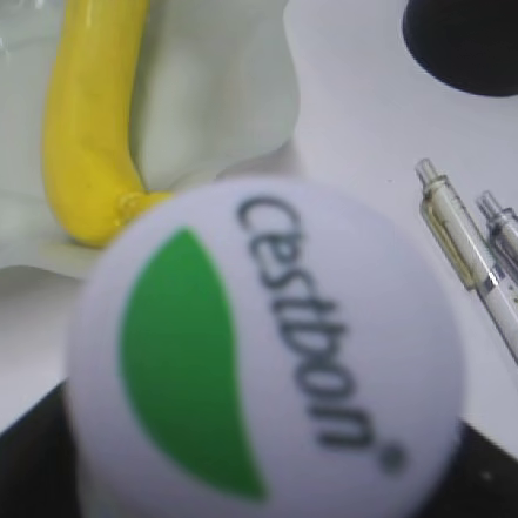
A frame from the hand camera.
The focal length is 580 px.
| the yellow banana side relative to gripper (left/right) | Left |
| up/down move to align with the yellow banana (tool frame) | Up: 2.7 centimetres |
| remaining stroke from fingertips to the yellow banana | 9.1 centimetres |
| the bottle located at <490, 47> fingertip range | 21.6 centimetres |
